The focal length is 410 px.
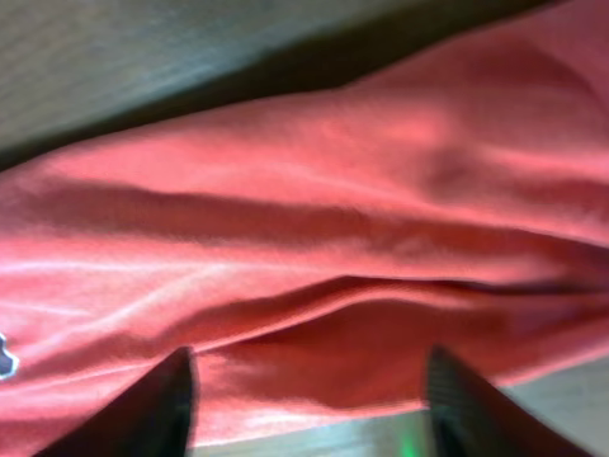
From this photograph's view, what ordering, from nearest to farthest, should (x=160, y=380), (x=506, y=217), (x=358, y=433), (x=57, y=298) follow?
(x=160, y=380)
(x=506, y=217)
(x=57, y=298)
(x=358, y=433)

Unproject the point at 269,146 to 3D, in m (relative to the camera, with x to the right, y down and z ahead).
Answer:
(-0.009, -0.022, 0.112)

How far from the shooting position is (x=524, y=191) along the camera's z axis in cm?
11.6

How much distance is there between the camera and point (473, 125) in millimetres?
102

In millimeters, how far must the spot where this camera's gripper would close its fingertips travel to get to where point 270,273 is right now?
54

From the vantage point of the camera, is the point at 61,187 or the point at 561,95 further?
the point at 61,187

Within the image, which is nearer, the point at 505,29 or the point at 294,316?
the point at 505,29

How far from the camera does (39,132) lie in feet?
0.437

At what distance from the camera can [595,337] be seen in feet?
0.472

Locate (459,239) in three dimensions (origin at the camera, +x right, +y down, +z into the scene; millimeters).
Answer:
(52, 4, 137)

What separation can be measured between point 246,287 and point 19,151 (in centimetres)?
8.9

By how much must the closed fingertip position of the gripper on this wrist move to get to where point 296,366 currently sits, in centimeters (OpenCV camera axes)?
(-0.4, 2.0, 6.9)

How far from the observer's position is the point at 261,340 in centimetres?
16.4

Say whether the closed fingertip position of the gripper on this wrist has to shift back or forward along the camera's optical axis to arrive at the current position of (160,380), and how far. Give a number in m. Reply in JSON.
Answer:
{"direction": "back", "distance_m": 0.020}

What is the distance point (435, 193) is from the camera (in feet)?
0.379

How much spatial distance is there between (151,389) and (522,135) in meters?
0.101

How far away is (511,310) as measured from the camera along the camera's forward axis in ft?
0.486

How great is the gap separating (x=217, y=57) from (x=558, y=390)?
225 mm

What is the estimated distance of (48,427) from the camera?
19.7 cm

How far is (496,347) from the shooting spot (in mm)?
149

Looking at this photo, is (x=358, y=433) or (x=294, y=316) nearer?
(x=294, y=316)

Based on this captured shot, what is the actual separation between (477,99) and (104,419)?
4.02 inches

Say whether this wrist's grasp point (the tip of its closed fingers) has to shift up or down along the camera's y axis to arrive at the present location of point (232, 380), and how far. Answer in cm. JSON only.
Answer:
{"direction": "down", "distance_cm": 2.6}

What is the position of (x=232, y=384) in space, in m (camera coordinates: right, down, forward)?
(-0.029, 0.062, 0.165)

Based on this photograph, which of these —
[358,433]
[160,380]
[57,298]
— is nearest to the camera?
[160,380]
